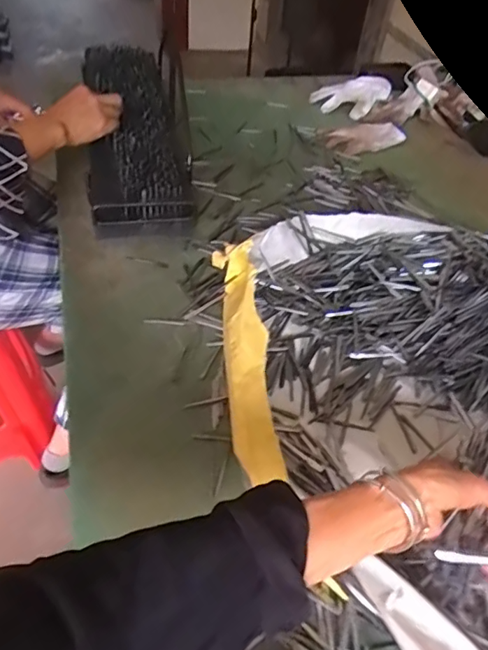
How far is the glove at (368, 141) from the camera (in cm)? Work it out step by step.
Opposite edges: (325, 146), (403, 130)
Real size ≈ 16.5 cm
Apparent size = √((403 − 325)² + (146 − 130)²) = 80 px
Focal length ≈ 510 px
Distance from the camera = focal length × real size ÷ apparent size = 510 × 16.5 ÷ 80 = 105.2 cm
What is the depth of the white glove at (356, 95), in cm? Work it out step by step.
Opposite edges: (310, 103), (388, 81)
Real size ≈ 18.7 cm
Apparent size = √((388 − 310)² + (103 − 81)²) = 81 px
Distance from the camera = focal length × real size ÷ apparent size = 510 × 18.7 ÷ 81 = 117.7 cm
